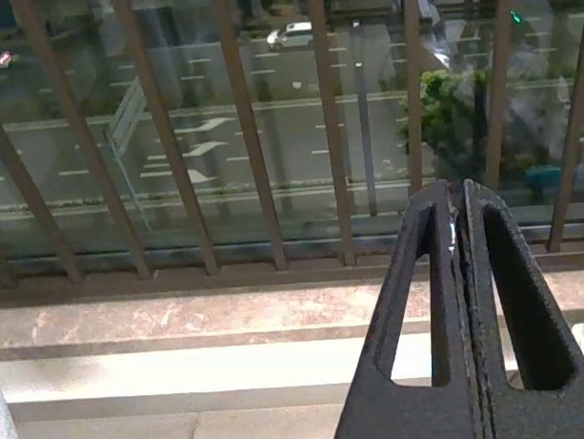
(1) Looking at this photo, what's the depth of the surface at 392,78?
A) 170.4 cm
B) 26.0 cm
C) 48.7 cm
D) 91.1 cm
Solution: D)
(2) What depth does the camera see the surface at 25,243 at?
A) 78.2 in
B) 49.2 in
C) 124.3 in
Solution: B)
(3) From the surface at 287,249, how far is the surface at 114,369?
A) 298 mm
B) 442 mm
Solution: B)
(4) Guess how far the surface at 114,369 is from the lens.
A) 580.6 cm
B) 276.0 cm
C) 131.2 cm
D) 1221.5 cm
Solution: C)
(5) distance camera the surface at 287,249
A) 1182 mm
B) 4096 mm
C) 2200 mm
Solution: A)
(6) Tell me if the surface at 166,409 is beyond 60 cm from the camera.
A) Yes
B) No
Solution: A)
